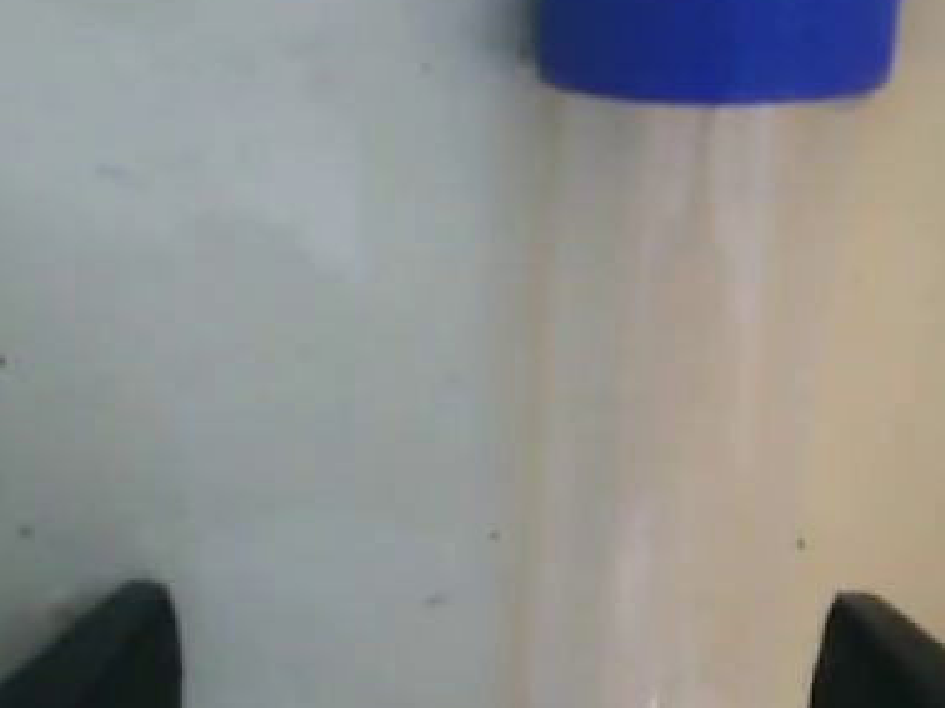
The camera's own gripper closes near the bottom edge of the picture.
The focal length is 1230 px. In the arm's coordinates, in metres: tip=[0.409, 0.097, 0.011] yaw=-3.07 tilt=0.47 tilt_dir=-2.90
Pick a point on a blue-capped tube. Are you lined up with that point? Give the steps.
Blue-capped tube: at (646, 506)
Going straight down, the gripper lands at: (440, 607)
Gap right in the picture ≈ 0.025 m
Gap up in the picture ≈ 0.009 m
Picture right, in the arm's axes = (cos(yaw), sin(yaw)) = (cos(-3.07), sin(-3.07)) = (-0.997, -0.072)
Picture up, in the arm's axes = (-sin(yaw), cos(yaw)) = (0.072, -0.997)
Move = gap right · picture right + gap up · picture up = 0.025 · (-0.997, -0.072) + 0.009 · (0.072, -0.997) = (-0.024, -0.011) m
New position = tip + move = (0.409, 0.097) + (-0.024, -0.011) = (0.385, 0.086) m
Length of the move = √((-0.024)² + (-0.011)²) = 0.026 m
Lined up (within 0.02 m)? 0.026 ≥ 0.02, so no
